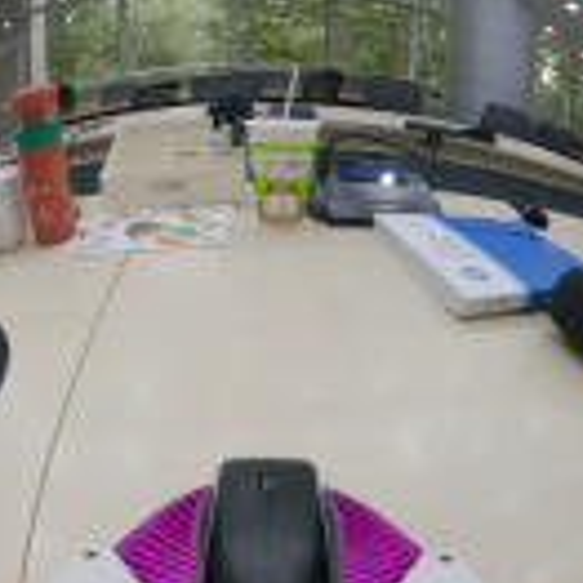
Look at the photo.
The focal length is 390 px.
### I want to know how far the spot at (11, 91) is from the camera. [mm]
3540 millimetres

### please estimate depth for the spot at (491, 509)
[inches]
7.1 inches

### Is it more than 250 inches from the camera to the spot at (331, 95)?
No

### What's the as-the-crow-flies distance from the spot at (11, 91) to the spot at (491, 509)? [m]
5.790 metres

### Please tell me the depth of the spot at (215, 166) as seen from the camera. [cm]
58.1 centimetres

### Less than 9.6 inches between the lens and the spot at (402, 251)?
No

